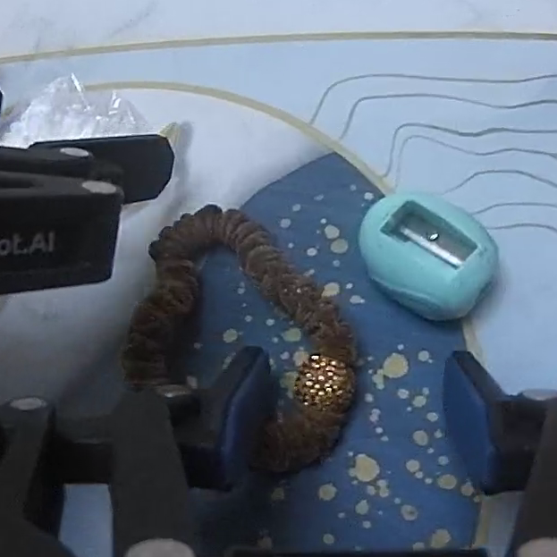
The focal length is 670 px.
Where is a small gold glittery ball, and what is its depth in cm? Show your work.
Location: (325, 381)
Edges: (297, 377), (354, 391)
Apparent span = √((354 - 297)² + (391 - 377)²) = 59 px
Real span ≈ 1.5 cm
Distance = focal length · real span / apparent span = 670 · 1.5 / 59 = 17.0 cm
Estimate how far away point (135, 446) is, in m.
0.079
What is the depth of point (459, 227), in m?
0.176
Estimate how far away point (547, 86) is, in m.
0.229
